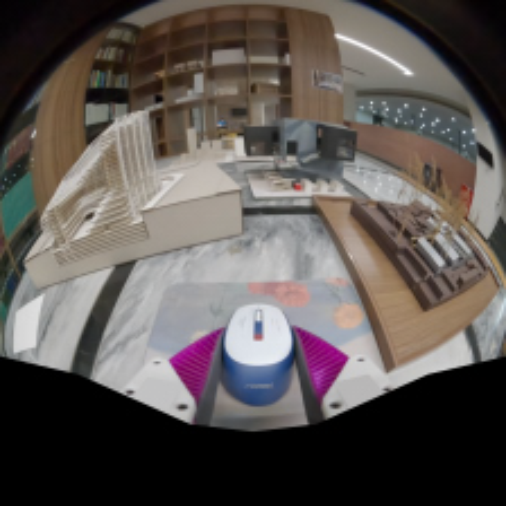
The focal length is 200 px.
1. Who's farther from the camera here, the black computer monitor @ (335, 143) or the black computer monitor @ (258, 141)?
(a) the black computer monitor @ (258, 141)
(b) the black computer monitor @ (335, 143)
(a)
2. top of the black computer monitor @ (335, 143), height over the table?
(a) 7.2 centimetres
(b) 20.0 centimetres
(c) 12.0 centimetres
(b)
